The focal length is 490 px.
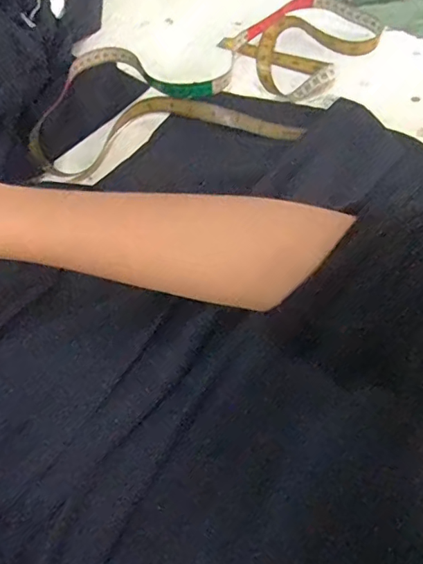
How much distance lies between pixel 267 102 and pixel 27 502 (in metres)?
0.420

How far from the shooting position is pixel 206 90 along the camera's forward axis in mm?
501

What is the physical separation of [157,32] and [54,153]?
0.731ft

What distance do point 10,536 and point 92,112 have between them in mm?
401

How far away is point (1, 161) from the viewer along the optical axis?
44.4cm

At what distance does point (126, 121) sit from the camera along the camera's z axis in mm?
515

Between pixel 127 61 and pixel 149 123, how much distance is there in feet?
0.284

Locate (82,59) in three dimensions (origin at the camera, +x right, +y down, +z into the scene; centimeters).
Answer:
(-13.6, -23.6, 51.8)

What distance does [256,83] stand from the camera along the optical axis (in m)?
0.525

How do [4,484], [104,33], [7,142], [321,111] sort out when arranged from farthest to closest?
[104,33]
[321,111]
[7,142]
[4,484]

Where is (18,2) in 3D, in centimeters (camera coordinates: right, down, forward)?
(-23.6, -34.2, 59.6)

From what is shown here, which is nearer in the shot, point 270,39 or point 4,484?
point 4,484

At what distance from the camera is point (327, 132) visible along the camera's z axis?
18.83 inches

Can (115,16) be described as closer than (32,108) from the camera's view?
No

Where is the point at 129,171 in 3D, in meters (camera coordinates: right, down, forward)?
(-0.081, -0.109, 0.484)

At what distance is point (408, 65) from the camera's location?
52.7cm

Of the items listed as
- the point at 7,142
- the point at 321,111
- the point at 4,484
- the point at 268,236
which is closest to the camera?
the point at 268,236

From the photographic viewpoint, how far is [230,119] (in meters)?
0.488

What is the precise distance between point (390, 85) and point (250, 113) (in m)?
0.154

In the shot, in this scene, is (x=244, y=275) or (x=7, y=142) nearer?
(x=244, y=275)

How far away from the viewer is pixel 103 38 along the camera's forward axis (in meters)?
0.604

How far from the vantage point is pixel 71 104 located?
0.522 meters

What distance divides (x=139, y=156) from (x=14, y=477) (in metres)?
0.303
